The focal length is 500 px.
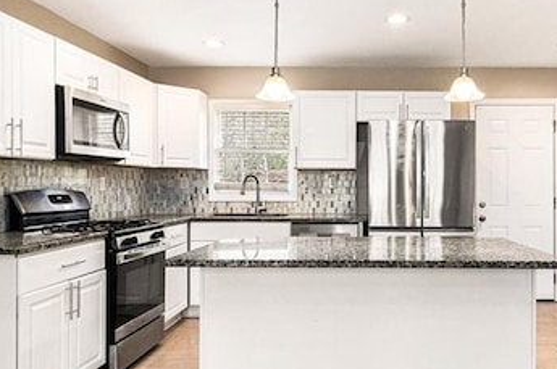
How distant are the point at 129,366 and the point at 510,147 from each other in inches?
156

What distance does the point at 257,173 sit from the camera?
5.27 meters

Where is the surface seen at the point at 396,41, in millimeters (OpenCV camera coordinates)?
(1011, -1220, 4189)

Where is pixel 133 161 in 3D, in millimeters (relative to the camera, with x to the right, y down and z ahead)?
(-1170, -183, 4410)

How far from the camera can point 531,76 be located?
4856 millimetres

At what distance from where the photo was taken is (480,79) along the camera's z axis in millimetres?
4940

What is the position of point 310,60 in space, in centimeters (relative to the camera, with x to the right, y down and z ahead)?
(34, -122, 496)

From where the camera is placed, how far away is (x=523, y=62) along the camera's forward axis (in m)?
4.69

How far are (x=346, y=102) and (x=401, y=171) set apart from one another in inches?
36.4

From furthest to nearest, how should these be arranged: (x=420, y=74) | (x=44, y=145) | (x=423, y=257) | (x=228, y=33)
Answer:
(x=420, y=74)
(x=228, y=33)
(x=44, y=145)
(x=423, y=257)

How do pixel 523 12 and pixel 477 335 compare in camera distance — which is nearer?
pixel 477 335

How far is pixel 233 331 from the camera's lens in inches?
90.6

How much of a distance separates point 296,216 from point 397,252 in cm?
266

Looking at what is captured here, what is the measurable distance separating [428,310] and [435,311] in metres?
0.03

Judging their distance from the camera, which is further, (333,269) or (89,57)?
(89,57)

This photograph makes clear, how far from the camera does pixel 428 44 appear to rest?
13.9 ft

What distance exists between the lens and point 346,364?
7.31 ft

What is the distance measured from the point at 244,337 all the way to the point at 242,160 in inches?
124

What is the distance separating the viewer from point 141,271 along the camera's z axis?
12.0ft

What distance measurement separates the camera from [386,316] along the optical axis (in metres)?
2.20

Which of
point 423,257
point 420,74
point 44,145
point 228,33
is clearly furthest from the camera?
point 420,74

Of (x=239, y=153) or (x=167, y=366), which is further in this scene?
(x=239, y=153)

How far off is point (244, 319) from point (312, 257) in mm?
472
